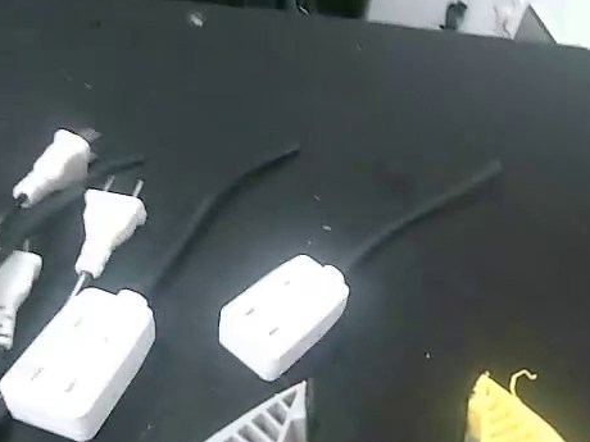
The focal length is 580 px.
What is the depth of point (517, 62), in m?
0.418
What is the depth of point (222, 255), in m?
0.260
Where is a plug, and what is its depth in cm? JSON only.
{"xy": [286, 311], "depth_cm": 22.2}
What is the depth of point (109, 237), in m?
0.241
